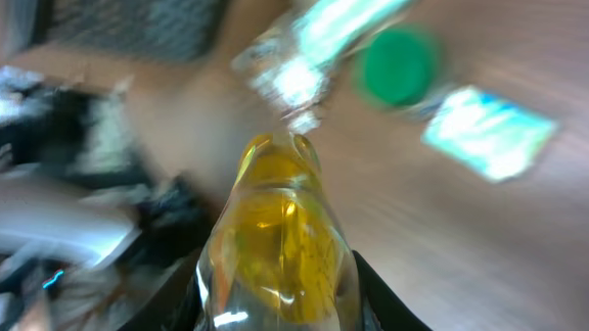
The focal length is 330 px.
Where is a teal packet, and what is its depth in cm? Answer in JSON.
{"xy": [492, 135], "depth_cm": 26.2}
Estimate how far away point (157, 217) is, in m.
0.479
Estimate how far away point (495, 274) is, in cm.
27.7
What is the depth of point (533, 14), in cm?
27.4
